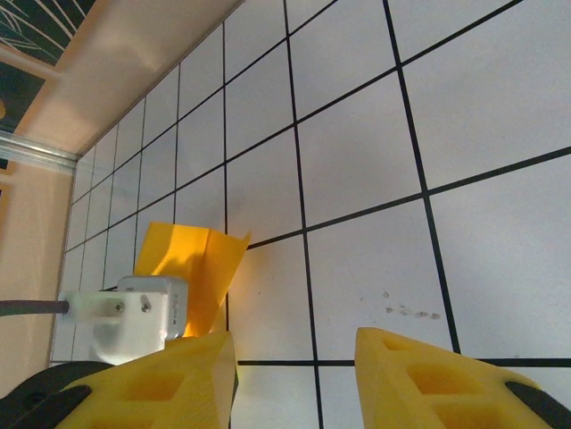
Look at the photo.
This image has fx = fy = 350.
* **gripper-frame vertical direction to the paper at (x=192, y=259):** down
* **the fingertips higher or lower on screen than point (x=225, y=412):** higher
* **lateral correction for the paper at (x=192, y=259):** left
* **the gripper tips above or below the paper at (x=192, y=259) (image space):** below
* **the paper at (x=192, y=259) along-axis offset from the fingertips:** 206 mm
